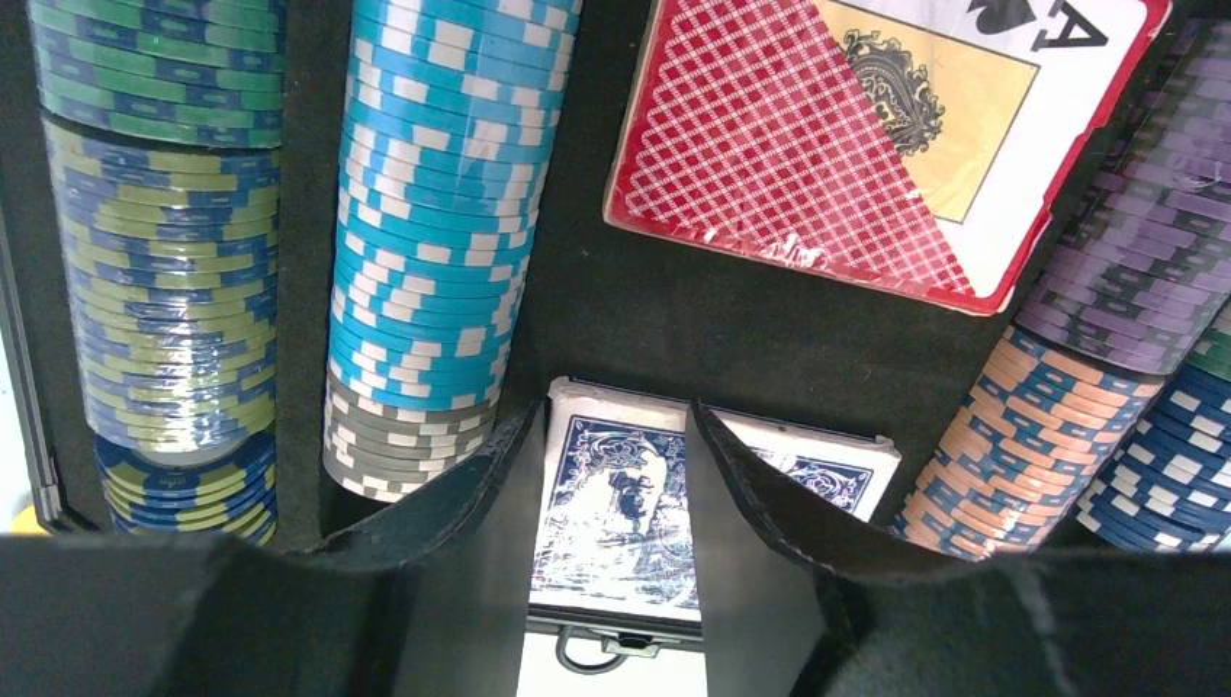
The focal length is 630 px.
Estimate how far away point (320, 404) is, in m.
0.149
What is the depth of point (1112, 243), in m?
0.132
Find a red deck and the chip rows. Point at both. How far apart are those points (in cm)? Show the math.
Red deck: at (871, 129), depth ≈ 11.8 cm
Chip rows: at (436, 219), depth ≈ 11.2 cm
Gap in the image plane ≈ 8.3 cm
Depth gap = 11.8 − 11.2 = 0.6 cm
Distance = √(gap in the image plane² + depth gap²) = √(8.3² + 0.6²) = 8.3 cm
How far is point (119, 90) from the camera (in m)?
0.101
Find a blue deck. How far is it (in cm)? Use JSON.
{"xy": [623, 524], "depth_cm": 16.0}
